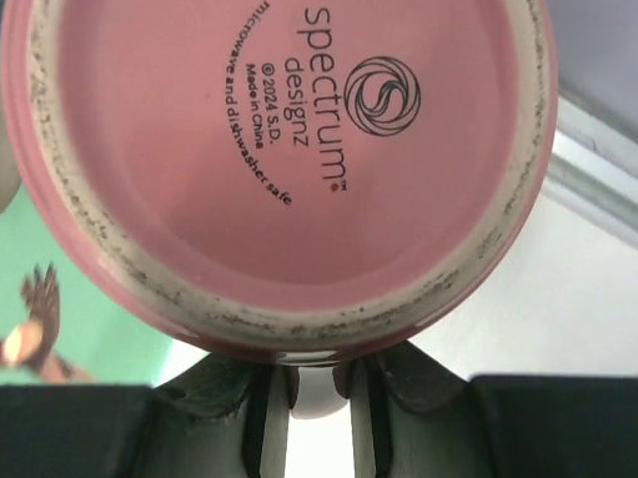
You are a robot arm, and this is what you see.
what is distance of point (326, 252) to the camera 0.080 m
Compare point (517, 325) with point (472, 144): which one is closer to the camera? Point (472, 144)
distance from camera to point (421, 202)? 0.080 m
